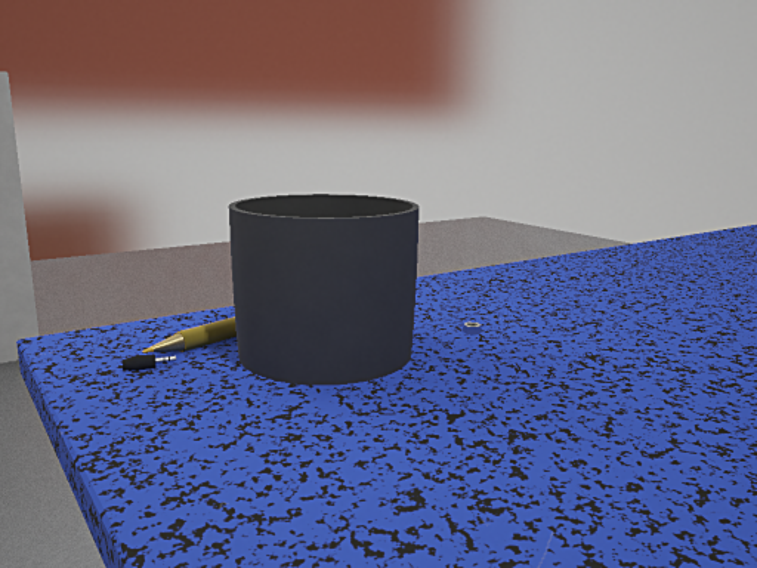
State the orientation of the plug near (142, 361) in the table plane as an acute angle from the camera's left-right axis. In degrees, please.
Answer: 22
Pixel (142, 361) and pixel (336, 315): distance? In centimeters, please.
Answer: 14.1
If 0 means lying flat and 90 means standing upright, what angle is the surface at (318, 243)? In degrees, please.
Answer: 90
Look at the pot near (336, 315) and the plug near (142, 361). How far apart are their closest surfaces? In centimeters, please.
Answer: 4.3
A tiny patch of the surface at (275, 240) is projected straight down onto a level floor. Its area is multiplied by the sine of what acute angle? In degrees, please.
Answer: 0
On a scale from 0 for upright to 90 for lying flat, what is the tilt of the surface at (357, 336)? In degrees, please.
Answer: 2
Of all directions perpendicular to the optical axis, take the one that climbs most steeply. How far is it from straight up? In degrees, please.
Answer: 14
